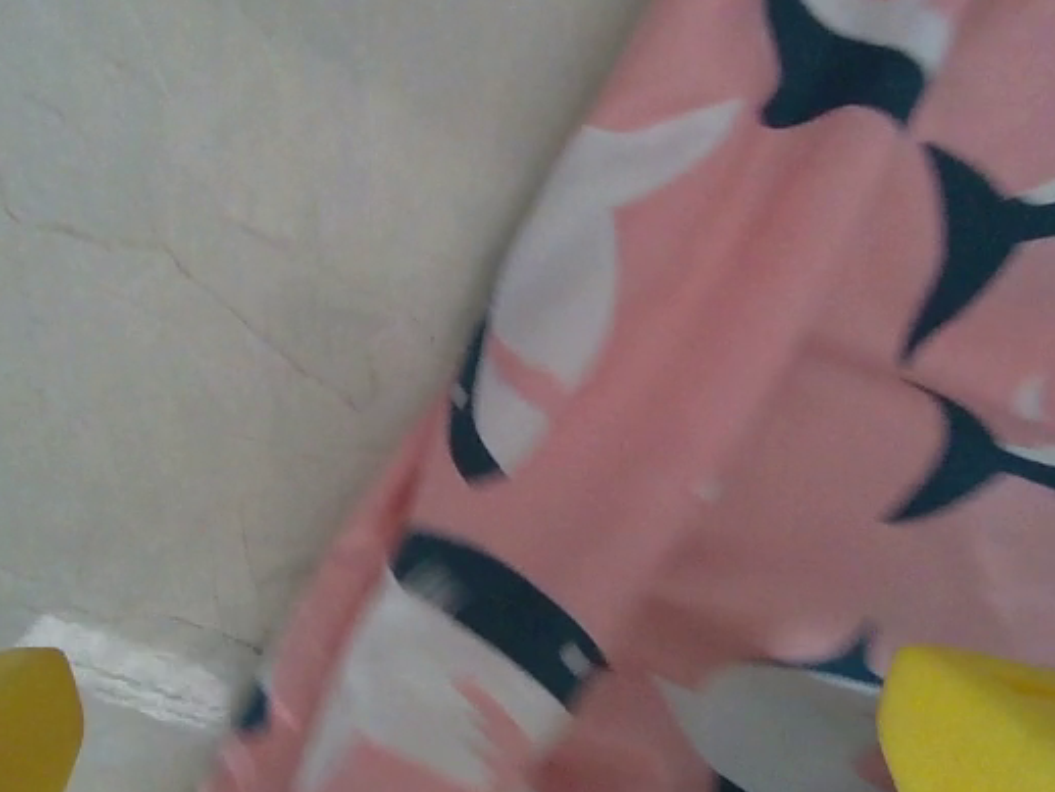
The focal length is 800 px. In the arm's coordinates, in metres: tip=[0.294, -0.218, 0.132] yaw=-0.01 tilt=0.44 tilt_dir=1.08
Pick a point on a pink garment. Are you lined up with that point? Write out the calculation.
Pink garment: at (784, 417)
Where the gripper would land: (391, 524)
Error right in the image ~ 0.107 m
Error up in the image ~ 0.019 m
Image right, in the arm's axes = (cos(yaw), sin(yaw)) = (cos(-0.01), sin(-0.01)) = (1.000, -0.010)
Image up, in the arm's axes = (-sin(yaw), cos(yaw)) = (0.010, 1.000)
Move = error right * image right + error up * image up = 0.107 * (1.000, -0.010) + 0.019 * (0.010, 1.000) = (0.107, 0.018) m
Goal = tip + move = (0.294, -0.218) + (0.107, 0.018) = (0.401, -0.200) m
Length of the move = sqrt(0.107**2 + 0.018**2) = 0.109 m
Lined up (within 0.02 m)? 0.109 >= 0.02, so no
